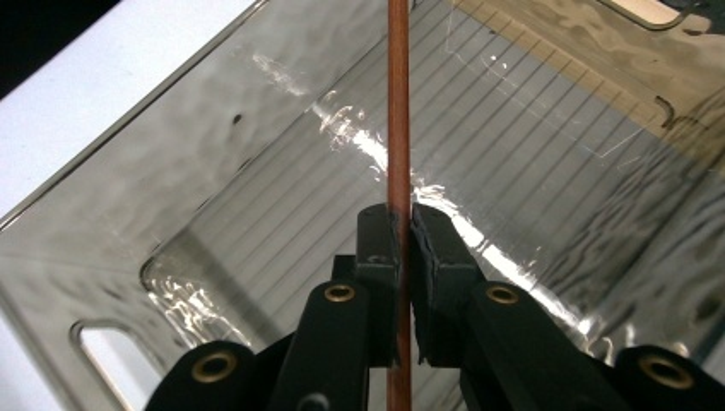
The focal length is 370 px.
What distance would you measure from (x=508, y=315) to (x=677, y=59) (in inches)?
7.21

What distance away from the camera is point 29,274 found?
5.12 inches

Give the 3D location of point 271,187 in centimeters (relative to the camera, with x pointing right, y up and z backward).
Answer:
(-4.8, 1.0, -19.8)

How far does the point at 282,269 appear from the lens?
0.611 feet

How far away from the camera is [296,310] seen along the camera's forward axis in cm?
18.0

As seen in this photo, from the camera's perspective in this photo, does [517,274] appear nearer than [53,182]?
No

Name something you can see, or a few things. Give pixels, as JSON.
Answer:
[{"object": "brown chopstick", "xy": [397, 103]}]

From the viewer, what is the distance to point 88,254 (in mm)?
159

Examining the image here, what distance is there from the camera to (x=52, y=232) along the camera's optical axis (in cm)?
13.8

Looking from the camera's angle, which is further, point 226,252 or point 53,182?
point 226,252

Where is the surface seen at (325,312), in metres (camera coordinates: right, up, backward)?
(-0.006, -0.019, -0.065)

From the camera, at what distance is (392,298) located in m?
0.076

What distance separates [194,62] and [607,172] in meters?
0.194

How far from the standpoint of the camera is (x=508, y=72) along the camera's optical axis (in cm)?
20.3

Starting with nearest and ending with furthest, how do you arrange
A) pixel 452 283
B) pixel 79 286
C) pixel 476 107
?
pixel 452 283, pixel 79 286, pixel 476 107

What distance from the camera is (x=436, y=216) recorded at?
9.6 cm

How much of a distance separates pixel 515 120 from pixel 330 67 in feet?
0.336

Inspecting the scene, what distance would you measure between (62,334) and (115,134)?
70mm
